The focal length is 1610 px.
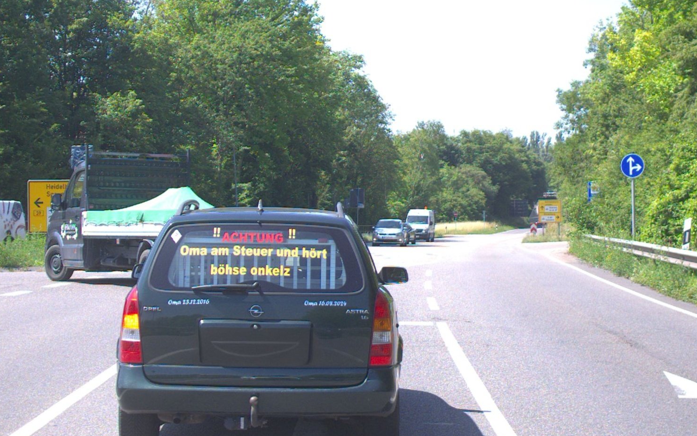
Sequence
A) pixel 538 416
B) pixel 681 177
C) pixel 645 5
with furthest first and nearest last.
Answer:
pixel 645 5 > pixel 681 177 > pixel 538 416

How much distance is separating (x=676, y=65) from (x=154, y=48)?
97.3 feet

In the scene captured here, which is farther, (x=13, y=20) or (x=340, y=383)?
(x=13, y=20)

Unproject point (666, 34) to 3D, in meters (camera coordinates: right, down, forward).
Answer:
(10.21, -5.85, 51.79)

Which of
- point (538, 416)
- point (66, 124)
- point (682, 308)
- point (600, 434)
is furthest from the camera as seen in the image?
point (66, 124)

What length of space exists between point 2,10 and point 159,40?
1213 cm

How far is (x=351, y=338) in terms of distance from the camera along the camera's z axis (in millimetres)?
8742

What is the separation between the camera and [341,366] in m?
8.78

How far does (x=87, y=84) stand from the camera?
69.7 metres

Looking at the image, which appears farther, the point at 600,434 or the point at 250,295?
the point at 600,434

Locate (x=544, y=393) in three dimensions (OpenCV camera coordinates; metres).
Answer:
(1.56, 1.39, 12.83)

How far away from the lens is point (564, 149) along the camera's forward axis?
79561mm

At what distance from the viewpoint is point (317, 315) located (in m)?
8.75

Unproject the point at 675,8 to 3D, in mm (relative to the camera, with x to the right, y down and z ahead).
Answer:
(9925, -6323, 48959)

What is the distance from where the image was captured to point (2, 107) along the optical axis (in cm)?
5994

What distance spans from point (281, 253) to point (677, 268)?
67.2ft

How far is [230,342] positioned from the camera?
880 centimetres

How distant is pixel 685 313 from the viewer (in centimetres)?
2244

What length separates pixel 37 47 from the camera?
69.3 meters

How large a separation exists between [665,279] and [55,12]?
4401 cm

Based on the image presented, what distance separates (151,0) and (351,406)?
72.7 meters

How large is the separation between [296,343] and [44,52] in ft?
195

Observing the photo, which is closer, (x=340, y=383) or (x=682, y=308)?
(x=340, y=383)
